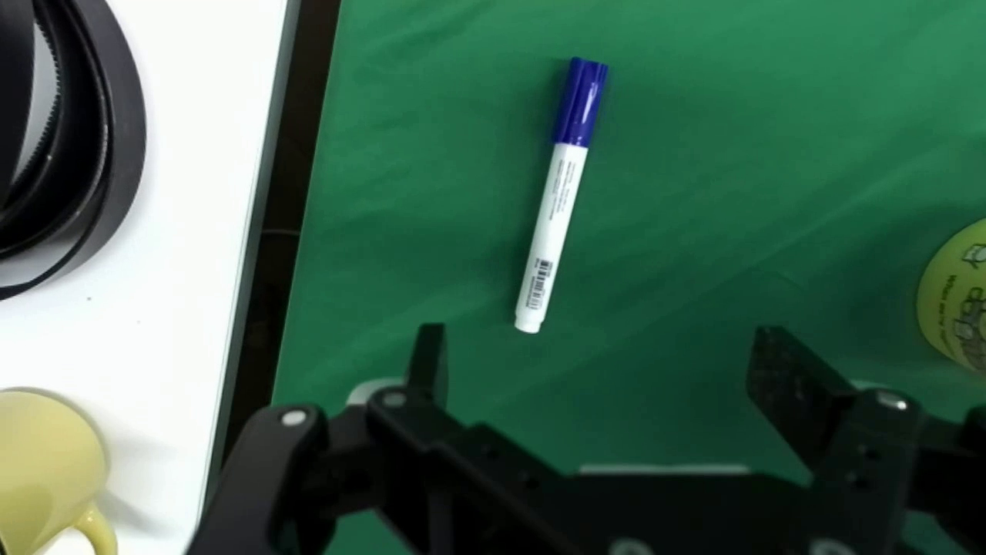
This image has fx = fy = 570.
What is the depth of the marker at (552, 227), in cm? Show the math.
Real size: about 12.9 cm
Edge pixels: (529, 333), (590, 61)
Size in pixels = sqrt((590 - 529)^2 + (333 - 61)^2) = 279 px
Distance = focal length * real size / size in pixels = 570 * 12.9 / 279 = 26.4 cm
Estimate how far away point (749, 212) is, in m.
0.28
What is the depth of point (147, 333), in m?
0.32
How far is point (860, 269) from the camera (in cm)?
29.4
